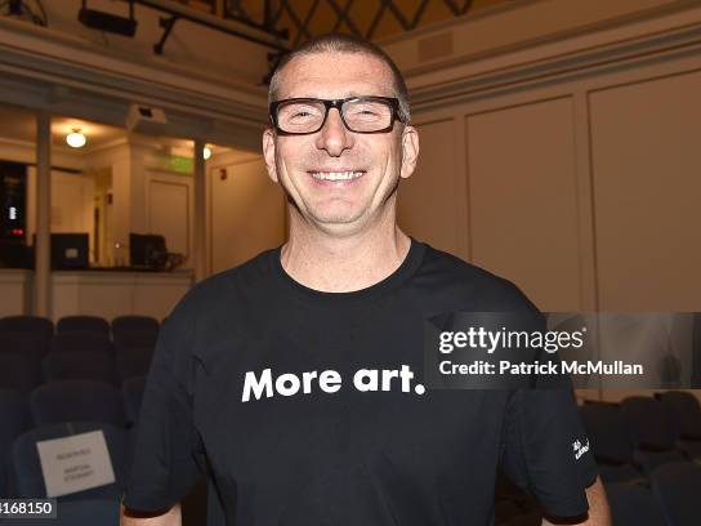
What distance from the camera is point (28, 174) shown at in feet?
29.1

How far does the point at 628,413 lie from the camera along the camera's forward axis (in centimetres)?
347

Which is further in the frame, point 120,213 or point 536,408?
point 120,213

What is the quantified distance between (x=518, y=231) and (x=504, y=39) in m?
1.76

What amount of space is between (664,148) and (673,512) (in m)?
3.86

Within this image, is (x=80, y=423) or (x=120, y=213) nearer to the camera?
(x=80, y=423)

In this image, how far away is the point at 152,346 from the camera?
4627 mm

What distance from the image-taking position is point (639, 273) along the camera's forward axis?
5.31 m

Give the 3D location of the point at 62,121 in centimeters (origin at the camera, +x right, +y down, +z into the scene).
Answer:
(-326, -160, 735)

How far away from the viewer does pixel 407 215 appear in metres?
6.93

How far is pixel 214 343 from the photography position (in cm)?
92

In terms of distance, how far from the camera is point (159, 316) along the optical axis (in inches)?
264

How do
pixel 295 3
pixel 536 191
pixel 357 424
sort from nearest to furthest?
pixel 357 424 → pixel 536 191 → pixel 295 3

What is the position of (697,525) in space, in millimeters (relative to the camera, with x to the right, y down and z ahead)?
(1175, 887, 2189)

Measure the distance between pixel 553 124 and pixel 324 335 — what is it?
543cm

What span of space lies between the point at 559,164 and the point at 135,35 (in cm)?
423

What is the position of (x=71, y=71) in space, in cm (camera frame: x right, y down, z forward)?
(-239, -164, 556)

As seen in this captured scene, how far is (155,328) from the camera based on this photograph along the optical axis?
5.34 m

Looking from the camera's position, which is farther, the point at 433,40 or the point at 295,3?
the point at 295,3

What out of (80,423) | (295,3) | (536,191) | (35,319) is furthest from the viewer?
(295,3)

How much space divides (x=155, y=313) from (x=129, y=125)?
6.25 ft

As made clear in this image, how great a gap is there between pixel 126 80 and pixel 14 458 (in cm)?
457

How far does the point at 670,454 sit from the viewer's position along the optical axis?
3027mm
